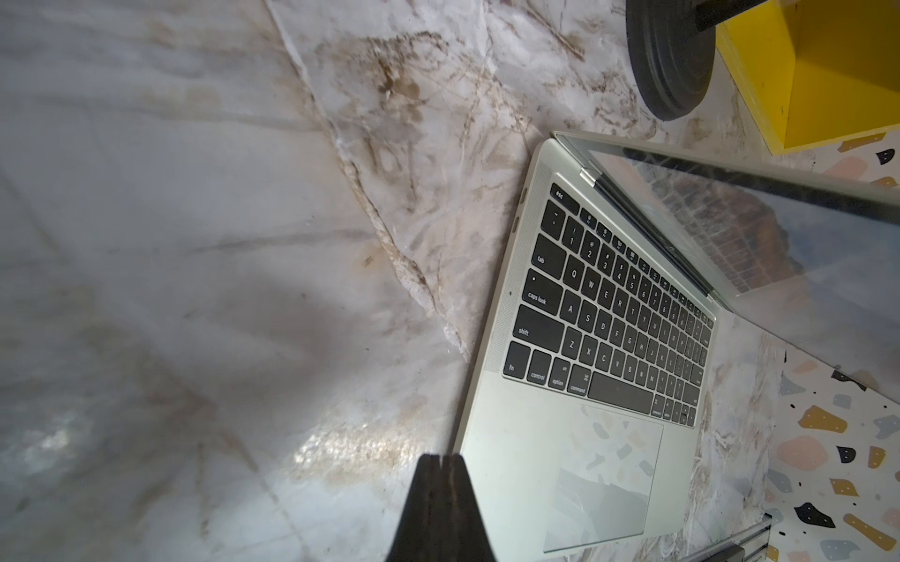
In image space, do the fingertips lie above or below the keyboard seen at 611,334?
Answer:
Below
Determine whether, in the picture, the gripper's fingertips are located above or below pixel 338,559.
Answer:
Above
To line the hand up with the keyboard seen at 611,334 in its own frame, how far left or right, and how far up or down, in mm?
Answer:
Right: 113 mm, then down: 32 mm
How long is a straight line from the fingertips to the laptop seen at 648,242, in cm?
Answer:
~21.7 cm
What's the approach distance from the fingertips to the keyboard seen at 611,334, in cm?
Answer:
~11.6 cm
